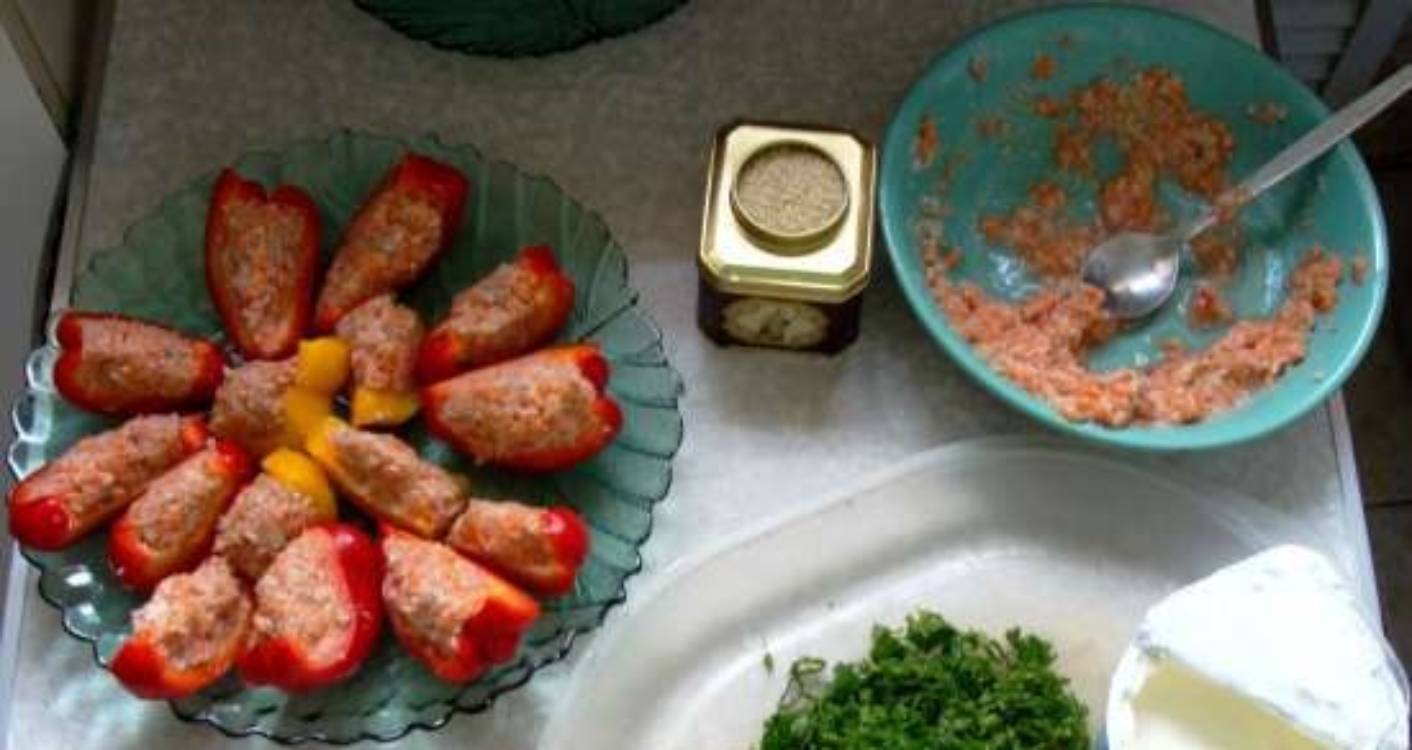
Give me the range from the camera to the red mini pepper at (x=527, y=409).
Roughly 102.6 centimetres from the viewpoint.
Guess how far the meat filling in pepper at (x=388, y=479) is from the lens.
Around 102.6 centimetres.
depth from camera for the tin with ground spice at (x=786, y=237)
Roughly 104.9 centimetres.
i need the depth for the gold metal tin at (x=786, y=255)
Depth: 105.4 centimetres.
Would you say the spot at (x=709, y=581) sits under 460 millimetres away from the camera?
no
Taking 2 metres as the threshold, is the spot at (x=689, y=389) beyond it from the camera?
no
